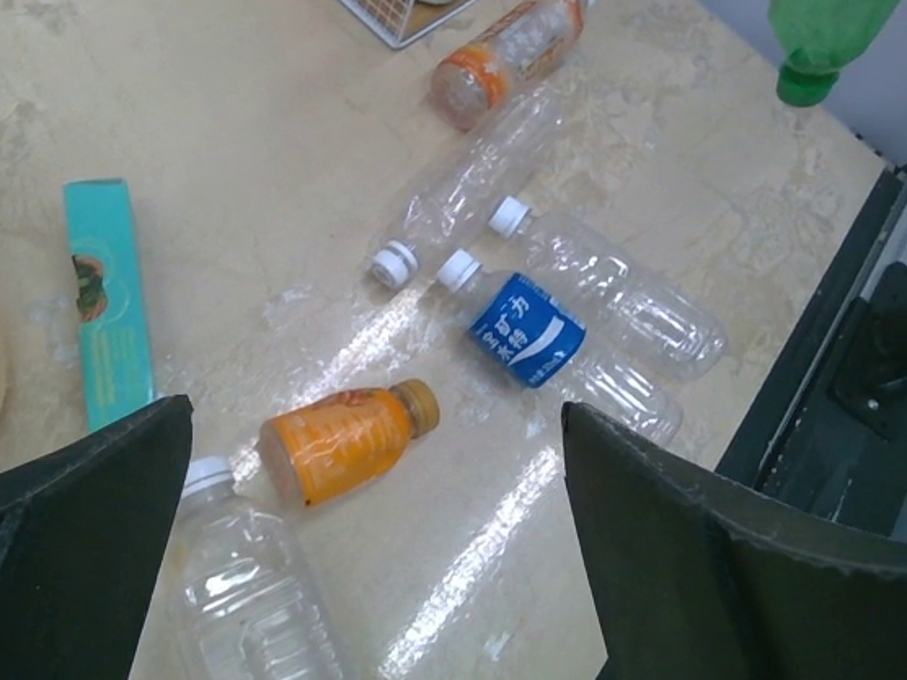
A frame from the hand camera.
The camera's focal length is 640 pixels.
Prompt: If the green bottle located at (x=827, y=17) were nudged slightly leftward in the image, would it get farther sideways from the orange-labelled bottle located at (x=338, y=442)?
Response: no

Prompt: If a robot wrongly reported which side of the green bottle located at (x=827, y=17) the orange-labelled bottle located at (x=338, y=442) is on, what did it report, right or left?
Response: right

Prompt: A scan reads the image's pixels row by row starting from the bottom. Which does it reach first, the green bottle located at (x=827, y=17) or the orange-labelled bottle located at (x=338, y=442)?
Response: the orange-labelled bottle

